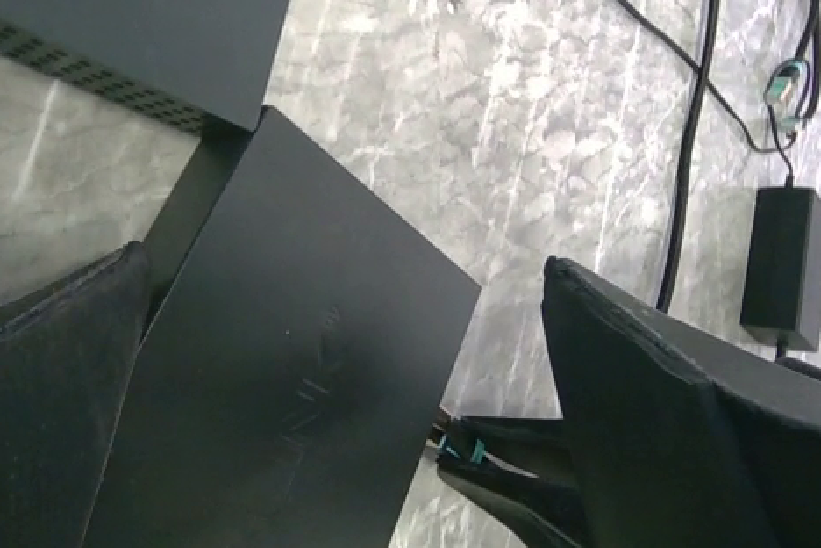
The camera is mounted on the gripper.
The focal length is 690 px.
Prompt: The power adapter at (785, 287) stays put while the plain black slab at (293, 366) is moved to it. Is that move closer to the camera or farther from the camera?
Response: farther

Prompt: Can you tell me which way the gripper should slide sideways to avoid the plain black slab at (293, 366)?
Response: right

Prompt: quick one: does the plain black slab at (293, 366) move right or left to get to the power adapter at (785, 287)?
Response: right

